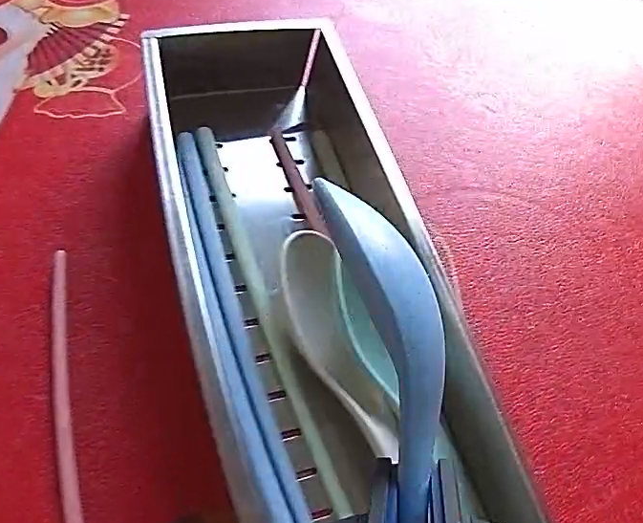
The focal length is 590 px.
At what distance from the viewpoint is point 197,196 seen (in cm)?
25.4

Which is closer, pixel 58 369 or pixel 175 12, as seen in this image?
pixel 58 369

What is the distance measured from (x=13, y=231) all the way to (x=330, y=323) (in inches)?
5.74

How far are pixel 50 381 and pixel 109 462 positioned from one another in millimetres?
39

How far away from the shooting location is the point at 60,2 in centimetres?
32.3

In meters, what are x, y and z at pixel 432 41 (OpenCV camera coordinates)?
(0.069, -0.147, 0.365)

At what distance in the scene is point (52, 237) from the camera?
0.775 feet

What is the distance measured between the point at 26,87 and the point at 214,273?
6.30 inches

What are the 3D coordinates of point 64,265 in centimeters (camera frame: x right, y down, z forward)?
(-10.7, -0.1, 22.7)

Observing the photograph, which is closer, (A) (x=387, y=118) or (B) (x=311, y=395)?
(B) (x=311, y=395)

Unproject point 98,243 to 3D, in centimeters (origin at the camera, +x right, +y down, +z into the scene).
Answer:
(-9.5, -0.9, 23.9)

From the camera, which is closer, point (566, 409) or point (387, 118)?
point (566, 409)

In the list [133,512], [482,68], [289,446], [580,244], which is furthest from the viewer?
[482,68]

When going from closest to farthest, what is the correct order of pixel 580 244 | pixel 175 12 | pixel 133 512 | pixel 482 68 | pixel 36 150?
pixel 133 512
pixel 36 150
pixel 580 244
pixel 175 12
pixel 482 68

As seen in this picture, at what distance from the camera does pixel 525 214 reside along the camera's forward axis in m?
0.30

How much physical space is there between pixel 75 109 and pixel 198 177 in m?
0.09

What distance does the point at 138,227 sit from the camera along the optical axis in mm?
247

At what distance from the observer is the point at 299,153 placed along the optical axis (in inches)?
11.23

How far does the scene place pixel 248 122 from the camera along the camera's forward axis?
11.44 inches

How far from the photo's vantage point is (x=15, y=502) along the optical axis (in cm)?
17.7

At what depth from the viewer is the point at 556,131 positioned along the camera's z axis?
0.34 meters

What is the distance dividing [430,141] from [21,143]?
0.698 ft

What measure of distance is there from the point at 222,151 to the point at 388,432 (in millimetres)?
156
